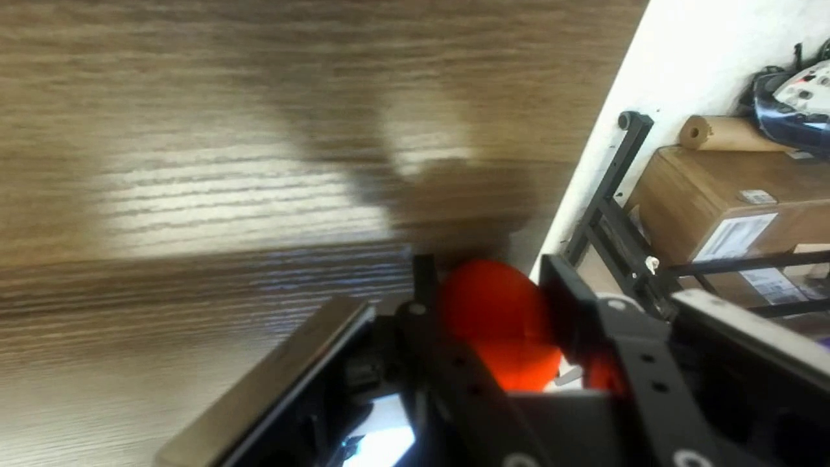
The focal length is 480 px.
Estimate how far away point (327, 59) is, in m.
0.112
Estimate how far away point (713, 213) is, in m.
0.943
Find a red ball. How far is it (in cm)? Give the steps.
Location: (493, 305)
Edge pixels: (455, 268), (555, 376)
Size in the image = √((555 − 455)² + (376 − 268)²) = 147 px
Physical size ≈ 4.8 cm
Distance from the camera = focal length × physical size ÷ size in the image = 480 × 4.8 ÷ 147 = 15.7 cm
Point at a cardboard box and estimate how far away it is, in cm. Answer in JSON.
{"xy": [694, 195], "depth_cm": 96.9}
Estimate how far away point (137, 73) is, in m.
0.105
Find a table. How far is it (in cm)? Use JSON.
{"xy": [163, 97], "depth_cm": 11.0}
